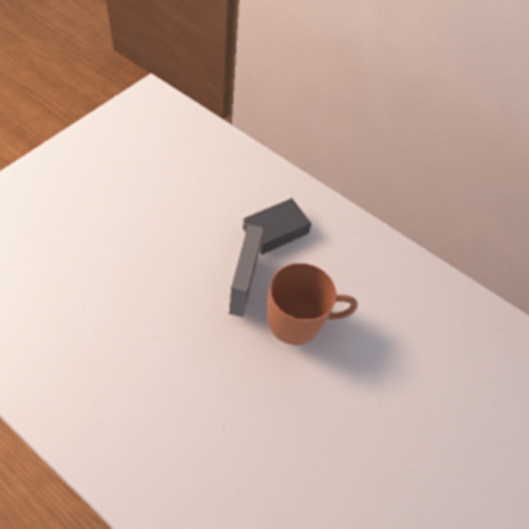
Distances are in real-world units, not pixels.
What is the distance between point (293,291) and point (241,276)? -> 3.8 inches
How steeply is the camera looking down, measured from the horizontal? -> 57°
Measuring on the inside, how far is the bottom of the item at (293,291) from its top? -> 3.2 inches
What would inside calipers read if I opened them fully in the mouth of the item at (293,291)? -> 3.3 inches
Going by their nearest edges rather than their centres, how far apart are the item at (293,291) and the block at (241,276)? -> 1.1 inches
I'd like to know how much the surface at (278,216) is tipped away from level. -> 0°
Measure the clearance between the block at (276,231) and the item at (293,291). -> 3.0 inches
